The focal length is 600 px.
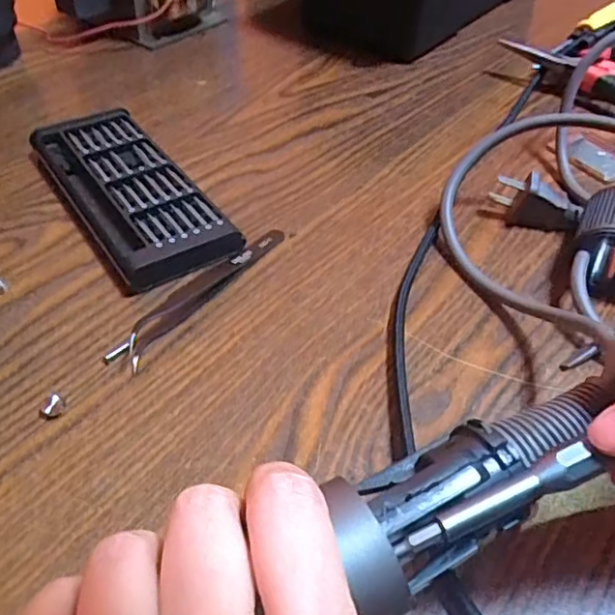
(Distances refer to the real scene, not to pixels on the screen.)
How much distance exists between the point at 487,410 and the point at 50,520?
0.579 ft

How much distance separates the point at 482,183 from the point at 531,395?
6.42 inches

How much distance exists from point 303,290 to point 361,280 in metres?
0.031

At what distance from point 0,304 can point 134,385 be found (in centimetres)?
8.6

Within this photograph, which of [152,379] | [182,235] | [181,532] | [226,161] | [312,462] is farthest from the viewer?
[226,161]

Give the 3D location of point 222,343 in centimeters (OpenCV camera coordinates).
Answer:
(-3.9, 1.7, 27.8)

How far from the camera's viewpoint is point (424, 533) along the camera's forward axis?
144 mm

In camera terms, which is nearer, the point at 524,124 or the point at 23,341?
the point at 23,341

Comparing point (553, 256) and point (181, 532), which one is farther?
point (553, 256)

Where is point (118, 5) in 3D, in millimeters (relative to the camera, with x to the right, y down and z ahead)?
(-155, -248, 493)

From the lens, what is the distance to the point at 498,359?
27.6cm

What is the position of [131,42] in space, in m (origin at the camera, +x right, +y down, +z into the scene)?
(-0.146, -0.220, 0.497)

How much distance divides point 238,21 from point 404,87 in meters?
0.180

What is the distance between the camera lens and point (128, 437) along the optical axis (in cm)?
24.1

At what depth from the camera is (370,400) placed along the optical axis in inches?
10.15

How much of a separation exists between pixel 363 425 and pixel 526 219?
17.1 centimetres

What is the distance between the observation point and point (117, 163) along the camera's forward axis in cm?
35.4

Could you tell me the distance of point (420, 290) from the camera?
30.9cm

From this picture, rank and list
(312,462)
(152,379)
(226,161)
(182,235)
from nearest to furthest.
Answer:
(312,462) < (152,379) < (182,235) < (226,161)

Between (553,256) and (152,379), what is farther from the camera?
(553,256)

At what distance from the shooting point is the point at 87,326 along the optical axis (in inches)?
11.07

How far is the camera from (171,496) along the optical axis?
0.224 meters

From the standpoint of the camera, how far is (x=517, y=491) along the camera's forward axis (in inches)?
5.85
